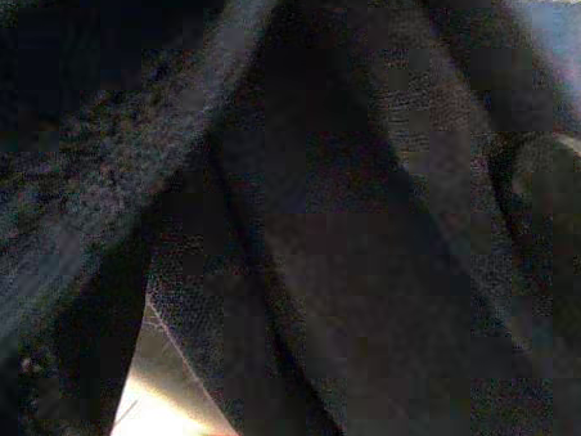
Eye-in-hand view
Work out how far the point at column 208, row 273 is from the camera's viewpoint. 10.7 centimeters
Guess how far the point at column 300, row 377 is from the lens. 12.2 centimeters
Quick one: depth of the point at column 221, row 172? 10.8 centimeters
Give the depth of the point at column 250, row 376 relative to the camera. 11.8 centimeters
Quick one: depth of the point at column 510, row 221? 9.3 centimeters
